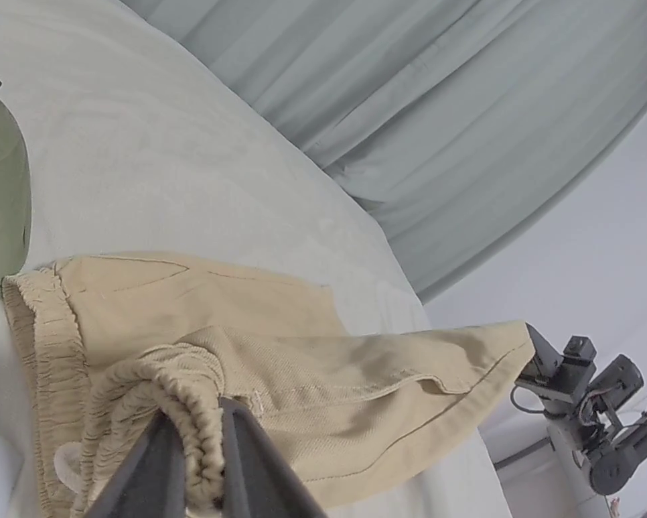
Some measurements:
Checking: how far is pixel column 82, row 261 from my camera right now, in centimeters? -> about 18.8 cm
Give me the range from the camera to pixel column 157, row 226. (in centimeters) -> about 30.2 cm
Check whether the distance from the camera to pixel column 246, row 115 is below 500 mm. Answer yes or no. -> no
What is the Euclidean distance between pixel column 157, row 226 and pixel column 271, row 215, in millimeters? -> about 296 mm
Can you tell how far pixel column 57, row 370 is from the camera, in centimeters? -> about 13.6 cm
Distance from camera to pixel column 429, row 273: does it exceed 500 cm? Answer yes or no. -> no
